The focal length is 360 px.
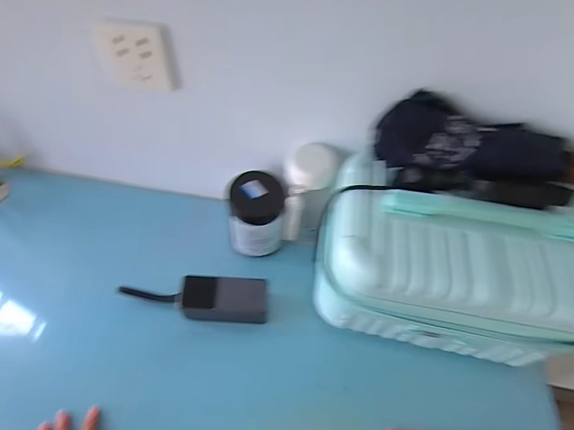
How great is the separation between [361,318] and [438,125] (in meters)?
0.252

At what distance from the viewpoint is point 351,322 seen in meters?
0.490

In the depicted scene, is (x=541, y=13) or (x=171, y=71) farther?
(x=541, y=13)

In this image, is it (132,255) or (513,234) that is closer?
(513,234)

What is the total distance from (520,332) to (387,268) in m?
0.165

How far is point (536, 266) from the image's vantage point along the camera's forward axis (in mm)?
403

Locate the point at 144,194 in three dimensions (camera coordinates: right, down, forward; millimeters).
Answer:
(-398, -55, 970)

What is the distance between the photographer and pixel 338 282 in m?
0.435

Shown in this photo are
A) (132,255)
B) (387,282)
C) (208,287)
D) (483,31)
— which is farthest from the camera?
(132,255)

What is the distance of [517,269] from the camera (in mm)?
399

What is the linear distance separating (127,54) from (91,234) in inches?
25.10

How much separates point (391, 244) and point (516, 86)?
363 millimetres

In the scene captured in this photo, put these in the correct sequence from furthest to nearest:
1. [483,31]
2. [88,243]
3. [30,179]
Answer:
[88,243]
[30,179]
[483,31]

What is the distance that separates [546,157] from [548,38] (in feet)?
0.658

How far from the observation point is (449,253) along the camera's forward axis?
0.407 m

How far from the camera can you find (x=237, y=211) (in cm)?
53.6

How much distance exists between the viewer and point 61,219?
820 mm

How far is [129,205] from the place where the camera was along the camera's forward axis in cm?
95.5

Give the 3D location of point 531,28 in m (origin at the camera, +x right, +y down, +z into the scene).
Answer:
(0.343, -0.265, 0.540)

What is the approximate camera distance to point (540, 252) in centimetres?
41.3

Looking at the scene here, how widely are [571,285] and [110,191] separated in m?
0.907

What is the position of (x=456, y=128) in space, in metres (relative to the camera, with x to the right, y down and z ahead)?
(0.192, -0.099, 0.429)

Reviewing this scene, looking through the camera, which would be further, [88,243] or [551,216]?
[88,243]
